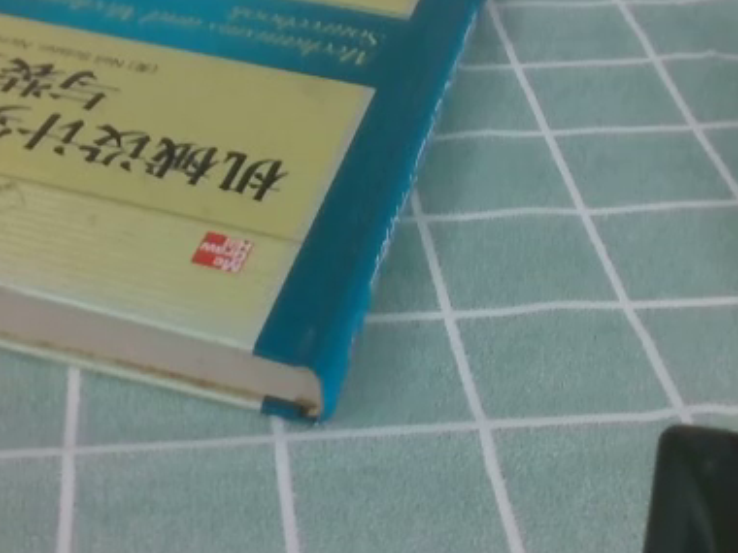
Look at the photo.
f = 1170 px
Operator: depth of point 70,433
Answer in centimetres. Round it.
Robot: Around 27 cm.
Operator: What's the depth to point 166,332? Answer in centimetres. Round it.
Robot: Close to 27 cm.
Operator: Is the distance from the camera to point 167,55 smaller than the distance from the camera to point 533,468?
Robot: no
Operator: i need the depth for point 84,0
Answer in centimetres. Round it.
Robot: About 37 cm.
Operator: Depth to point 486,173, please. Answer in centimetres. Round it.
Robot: Somewhere near 36 cm.
